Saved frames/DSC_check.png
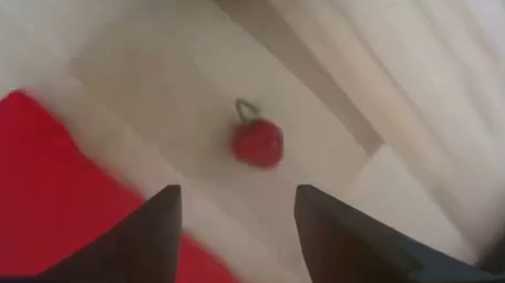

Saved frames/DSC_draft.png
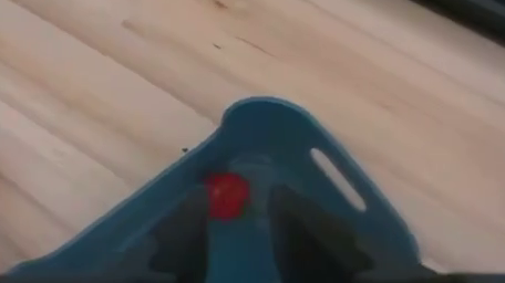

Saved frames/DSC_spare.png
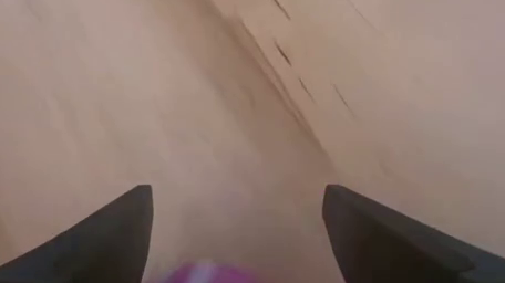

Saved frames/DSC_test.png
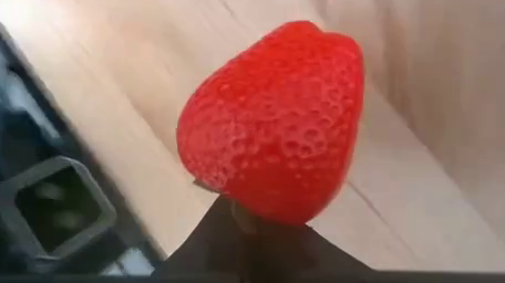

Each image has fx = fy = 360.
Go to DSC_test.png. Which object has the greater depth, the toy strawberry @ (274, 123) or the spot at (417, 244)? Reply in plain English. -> Of the pair the toy strawberry @ (274, 123) and the spot at (417, 244), the one farther out is the spot at (417, 244).
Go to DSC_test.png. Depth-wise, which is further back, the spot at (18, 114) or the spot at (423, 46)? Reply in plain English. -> Measured from the camera, the farther of the spot at (18, 114) and the spot at (423, 46) is the spot at (18, 114).
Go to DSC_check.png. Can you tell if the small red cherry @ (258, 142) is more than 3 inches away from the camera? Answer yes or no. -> Yes
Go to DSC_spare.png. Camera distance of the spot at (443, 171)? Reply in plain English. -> Looking through the camera, the spot at (443, 171) is about 5.0 inches away.
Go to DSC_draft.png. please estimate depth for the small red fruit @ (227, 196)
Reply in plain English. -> The camera is separated from the small red fruit @ (227, 196) by 7.1 inches.
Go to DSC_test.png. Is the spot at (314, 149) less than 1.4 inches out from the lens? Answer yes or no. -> No
